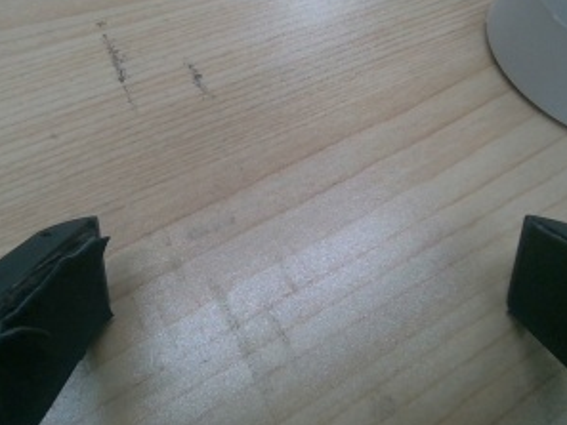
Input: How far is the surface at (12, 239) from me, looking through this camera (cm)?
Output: Roughly 10.2 cm.
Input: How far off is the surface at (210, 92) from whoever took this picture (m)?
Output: That's 0.125 m.
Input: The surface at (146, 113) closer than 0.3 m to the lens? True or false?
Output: True
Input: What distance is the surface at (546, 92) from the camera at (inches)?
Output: It's about 4.9 in away.
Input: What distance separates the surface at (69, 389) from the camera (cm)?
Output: That's 8.8 cm.
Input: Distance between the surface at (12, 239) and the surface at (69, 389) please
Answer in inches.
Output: 1.6 in
